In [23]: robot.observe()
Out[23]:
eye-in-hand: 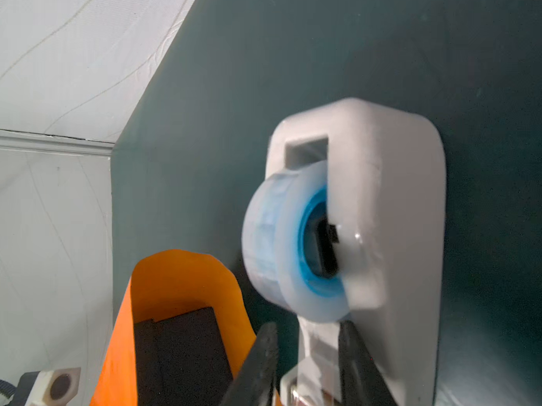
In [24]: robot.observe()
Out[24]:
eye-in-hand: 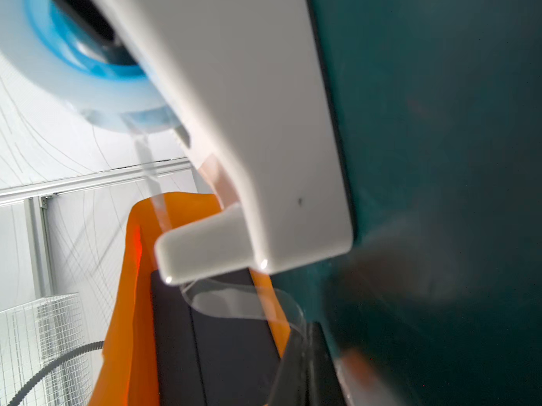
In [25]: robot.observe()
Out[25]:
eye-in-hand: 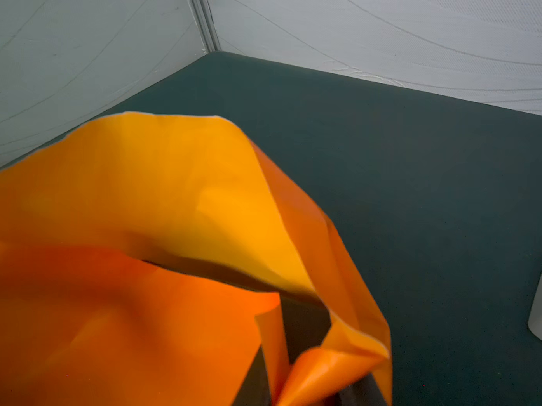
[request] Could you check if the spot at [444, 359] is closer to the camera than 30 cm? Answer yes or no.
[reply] Yes
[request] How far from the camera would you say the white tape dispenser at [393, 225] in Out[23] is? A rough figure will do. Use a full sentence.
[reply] The white tape dispenser at [393, 225] in Out[23] is at a depth of 8 cm.
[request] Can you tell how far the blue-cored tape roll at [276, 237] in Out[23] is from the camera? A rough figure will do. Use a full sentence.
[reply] Relative to the camera, the blue-cored tape roll at [276, 237] in Out[23] sits at a depth of 8 cm.
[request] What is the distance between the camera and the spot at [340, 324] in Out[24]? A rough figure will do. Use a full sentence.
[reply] The estimated depth of the spot at [340, 324] in Out[24] from the camera is 10 cm.
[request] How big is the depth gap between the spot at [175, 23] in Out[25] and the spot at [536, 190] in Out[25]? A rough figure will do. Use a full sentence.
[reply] The depth offset of the spot at [175, 23] in Out[25] relative to the spot at [536, 190] in Out[25] is 36 cm.
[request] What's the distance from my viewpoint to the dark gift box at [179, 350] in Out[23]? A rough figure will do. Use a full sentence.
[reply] In camera coordinates, the dark gift box at [179, 350] in Out[23] has a depth of 23 cm.
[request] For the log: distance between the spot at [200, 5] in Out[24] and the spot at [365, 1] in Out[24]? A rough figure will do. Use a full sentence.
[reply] Measured in 3D, the distance from the spot at [200, 5] in Out[24] to the spot at [365, 1] in Out[24] is 3 cm.
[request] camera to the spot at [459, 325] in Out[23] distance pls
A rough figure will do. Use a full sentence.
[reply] The spot at [459, 325] in Out[23] is at a depth of 10 cm.
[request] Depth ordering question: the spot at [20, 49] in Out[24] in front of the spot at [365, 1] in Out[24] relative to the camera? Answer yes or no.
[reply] No
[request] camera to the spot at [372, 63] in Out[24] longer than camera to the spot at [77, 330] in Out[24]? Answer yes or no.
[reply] No
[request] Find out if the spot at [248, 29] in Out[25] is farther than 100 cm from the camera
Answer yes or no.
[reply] No
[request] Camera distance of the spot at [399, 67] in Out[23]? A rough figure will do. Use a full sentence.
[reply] The depth of the spot at [399, 67] in Out[23] is 12 cm.
